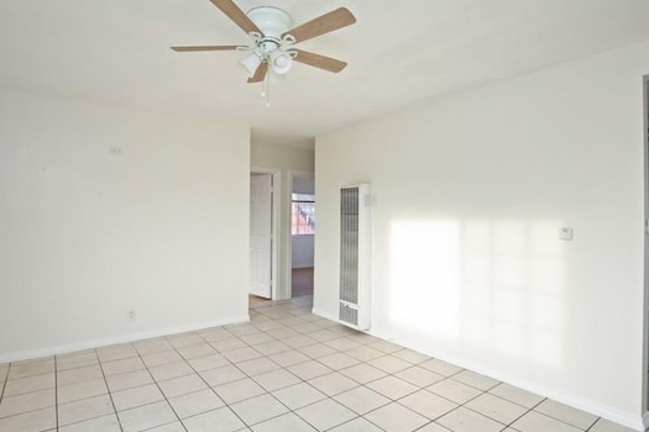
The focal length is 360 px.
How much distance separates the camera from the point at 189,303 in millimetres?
4301

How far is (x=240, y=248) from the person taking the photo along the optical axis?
471cm

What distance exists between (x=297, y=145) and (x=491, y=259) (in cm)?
362

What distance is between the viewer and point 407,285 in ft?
12.6

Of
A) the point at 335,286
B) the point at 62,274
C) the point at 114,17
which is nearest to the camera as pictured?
the point at 114,17

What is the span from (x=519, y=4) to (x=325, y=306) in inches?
155

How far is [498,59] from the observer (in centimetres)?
266

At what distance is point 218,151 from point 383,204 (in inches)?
83.9

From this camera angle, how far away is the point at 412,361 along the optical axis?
11.4ft

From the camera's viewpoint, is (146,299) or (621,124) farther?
(146,299)

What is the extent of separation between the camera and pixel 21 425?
232cm

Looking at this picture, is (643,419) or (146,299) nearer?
(643,419)

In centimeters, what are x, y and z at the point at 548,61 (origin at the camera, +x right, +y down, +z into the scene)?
(162, -113, 269)

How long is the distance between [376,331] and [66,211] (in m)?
3.49

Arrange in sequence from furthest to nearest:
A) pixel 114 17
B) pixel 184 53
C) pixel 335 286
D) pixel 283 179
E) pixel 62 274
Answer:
pixel 283 179, pixel 335 286, pixel 62 274, pixel 184 53, pixel 114 17

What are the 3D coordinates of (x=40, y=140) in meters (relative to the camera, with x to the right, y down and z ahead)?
(-2.72, -0.73, 3.45)

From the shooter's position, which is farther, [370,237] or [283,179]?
[283,179]

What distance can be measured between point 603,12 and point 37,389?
459cm

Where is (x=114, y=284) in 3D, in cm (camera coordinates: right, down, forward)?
(-223, 73, 383)

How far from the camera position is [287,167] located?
5933mm

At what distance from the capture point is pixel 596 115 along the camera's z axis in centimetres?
256

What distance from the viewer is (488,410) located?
2.57 m

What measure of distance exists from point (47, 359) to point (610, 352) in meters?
4.64
